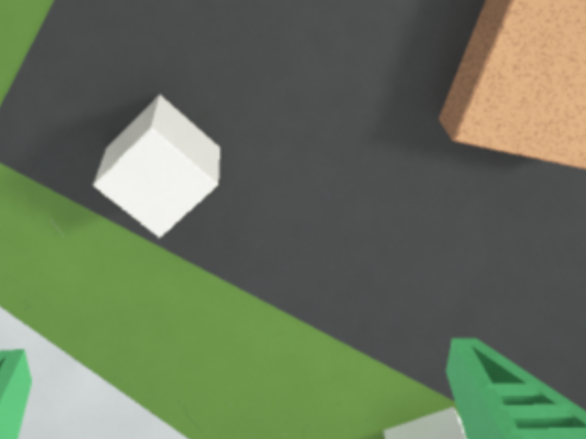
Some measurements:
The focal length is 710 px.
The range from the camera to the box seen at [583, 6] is 245 millimetres.
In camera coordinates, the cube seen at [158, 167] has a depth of 254 millimetres.
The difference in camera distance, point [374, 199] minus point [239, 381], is -51 millimetres.
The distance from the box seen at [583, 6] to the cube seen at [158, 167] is 155 millimetres.
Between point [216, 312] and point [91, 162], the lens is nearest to point [91, 162].
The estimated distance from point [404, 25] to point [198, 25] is 77 millimetres.
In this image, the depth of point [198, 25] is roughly 261 millimetres.
